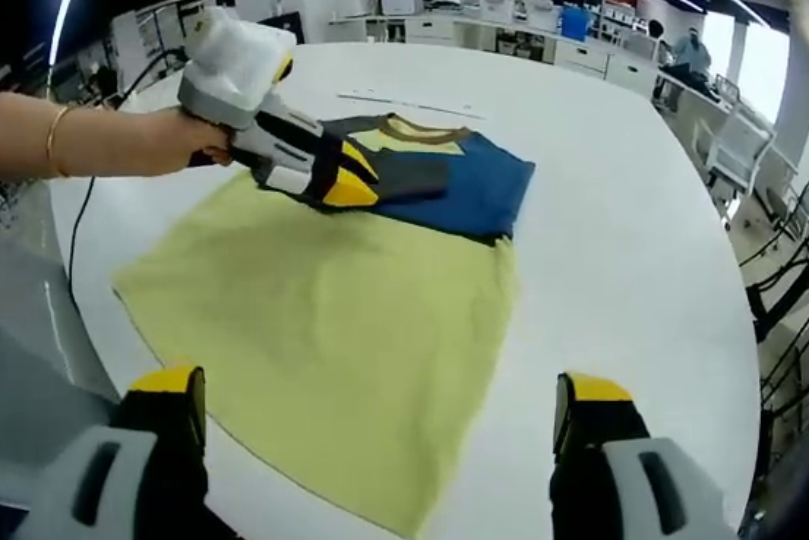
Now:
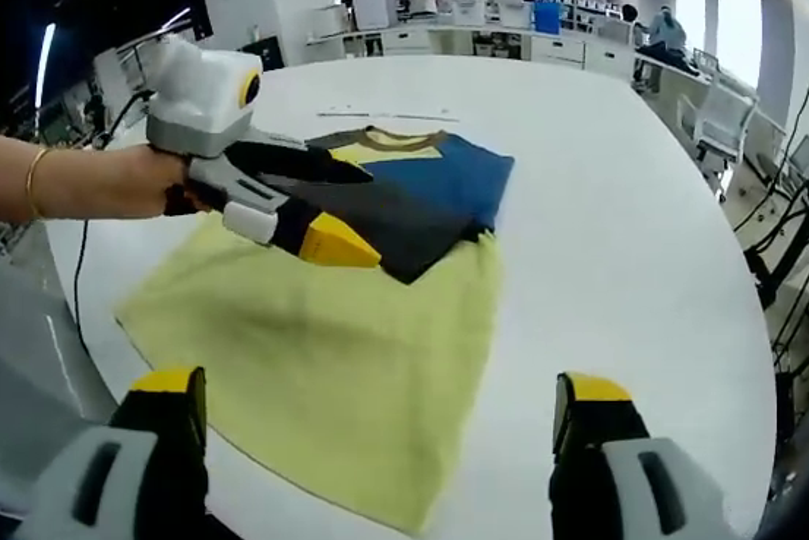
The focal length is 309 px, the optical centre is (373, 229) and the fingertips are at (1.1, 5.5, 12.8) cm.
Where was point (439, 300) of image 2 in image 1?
[452, 302]
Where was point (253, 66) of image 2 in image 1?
[288, 43]
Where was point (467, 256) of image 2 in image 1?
[483, 261]
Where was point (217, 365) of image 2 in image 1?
[217, 350]
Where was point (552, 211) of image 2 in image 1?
[569, 223]
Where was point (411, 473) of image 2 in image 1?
[411, 474]
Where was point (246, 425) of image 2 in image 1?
[246, 417]
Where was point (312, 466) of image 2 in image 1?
[312, 463]
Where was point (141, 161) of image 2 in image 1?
[170, 123]
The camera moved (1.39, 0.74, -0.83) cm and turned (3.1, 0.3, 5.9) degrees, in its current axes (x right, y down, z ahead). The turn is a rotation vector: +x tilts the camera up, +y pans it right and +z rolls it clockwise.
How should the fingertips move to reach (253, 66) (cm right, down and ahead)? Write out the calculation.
In image 1: (288, 43)
Lens distortion: too large to triangulate
Depth ≈ 17.2 cm
Right of the camera ≈ -7.9 cm
Down from the camera ≈ -10.8 cm
Offset = (right, down, depth) - fingertips = (-7.9, -10.8, 17.2) - (1.1, 5.5, 12.8) = (-9.0, -16.3, 4.4) cm
Between the fingers? no
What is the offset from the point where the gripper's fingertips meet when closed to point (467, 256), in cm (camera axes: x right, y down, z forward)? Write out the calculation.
In image 1: (483, 261)
Lens distortion: too large to triangulate
Depth ≈ 25.3 cm
Right of the camera ≈ 8.0 cm
Down from the camera ≈ 2.3 cm
Offset = (right, down, depth) - fingertips = (8.0, 2.3, 25.3) - (1.1, 5.5, 12.8) = (6.9, -3.2, 12.5) cm
Between the fingers? no
